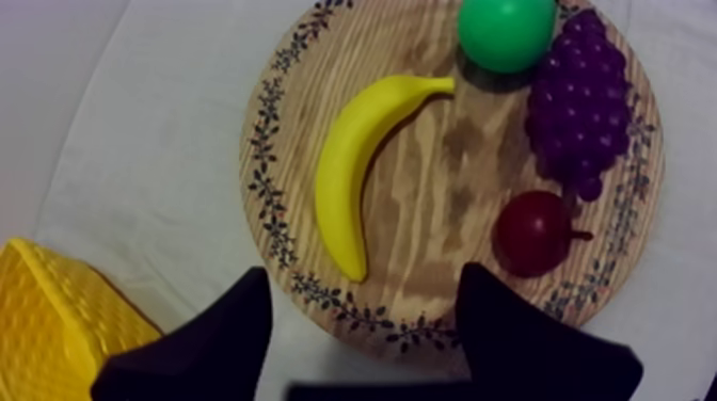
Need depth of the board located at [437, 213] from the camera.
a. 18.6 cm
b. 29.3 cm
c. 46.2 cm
b.
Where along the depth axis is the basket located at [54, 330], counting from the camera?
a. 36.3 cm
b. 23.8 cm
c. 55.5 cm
a.
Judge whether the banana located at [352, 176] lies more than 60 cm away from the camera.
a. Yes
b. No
b.
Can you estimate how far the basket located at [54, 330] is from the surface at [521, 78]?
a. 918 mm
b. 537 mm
b.
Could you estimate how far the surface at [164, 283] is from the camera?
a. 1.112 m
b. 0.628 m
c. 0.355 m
c.
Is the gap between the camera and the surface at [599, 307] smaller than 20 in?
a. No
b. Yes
b.
